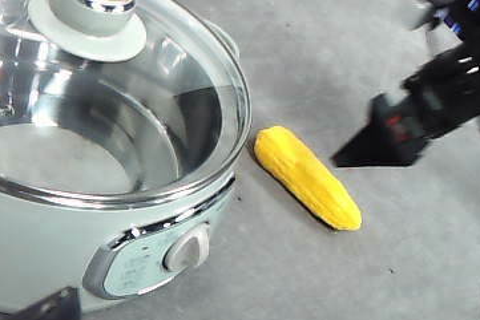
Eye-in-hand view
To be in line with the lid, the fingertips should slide 0.183 m to the left.
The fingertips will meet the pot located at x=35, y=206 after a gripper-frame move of 0.127 m to the left, 0.049 m down and 0.171 m forward.
